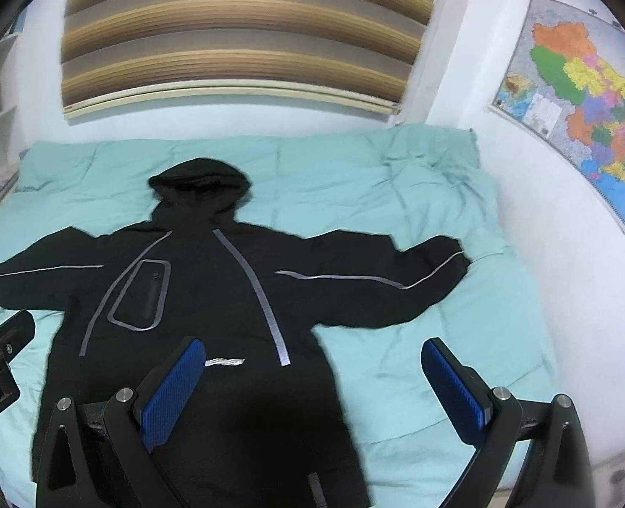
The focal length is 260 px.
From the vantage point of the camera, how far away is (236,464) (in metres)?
0.265

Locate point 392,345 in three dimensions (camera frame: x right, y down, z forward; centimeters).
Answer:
(16.3, 18.5, 48.4)

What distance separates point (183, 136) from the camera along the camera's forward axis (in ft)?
2.714

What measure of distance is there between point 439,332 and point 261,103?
93.1cm

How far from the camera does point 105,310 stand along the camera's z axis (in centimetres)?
37.0

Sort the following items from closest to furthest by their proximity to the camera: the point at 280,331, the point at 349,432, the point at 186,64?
the point at 349,432 < the point at 280,331 < the point at 186,64

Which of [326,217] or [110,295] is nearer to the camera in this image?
[110,295]

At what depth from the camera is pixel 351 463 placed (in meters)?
0.298

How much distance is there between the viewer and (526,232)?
25.59 inches

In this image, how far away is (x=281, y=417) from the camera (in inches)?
13.36

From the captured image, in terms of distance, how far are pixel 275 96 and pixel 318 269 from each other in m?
0.671

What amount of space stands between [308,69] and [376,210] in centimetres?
58.3

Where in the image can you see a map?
(589, 110)

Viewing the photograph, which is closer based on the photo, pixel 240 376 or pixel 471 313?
pixel 240 376

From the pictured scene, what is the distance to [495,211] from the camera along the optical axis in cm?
62.3

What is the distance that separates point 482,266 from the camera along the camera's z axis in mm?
534

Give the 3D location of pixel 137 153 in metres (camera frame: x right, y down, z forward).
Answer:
(-0.625, -0.368, 0.714)

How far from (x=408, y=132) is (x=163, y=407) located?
102.7 centimetres
